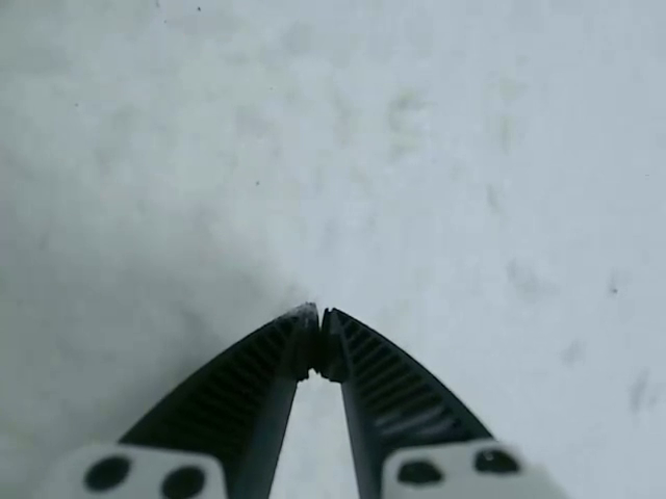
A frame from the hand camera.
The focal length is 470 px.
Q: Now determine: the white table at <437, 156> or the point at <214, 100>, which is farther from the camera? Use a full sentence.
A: Of the white table at <437, 156> and the point at <214, 100>, the one farther from the camera is the white table at <437, 156>.
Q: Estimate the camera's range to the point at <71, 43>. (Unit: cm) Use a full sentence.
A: The point at <71, 43> has a depth from the camera of 13.3 cm.
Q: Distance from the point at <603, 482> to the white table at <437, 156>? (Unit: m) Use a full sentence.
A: The distance of the white table at <437, 156> from the point at <603, 482> is about 0.138 m.
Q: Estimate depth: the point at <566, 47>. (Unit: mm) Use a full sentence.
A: From the viewpoint of this photo, the point at <566, 47> is 198 mm away.
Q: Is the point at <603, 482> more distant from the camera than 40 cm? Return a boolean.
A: False
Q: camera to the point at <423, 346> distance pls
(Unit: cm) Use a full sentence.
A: Along the camera's viewing axis, the point at <423, 346> is 15.9 cm out.
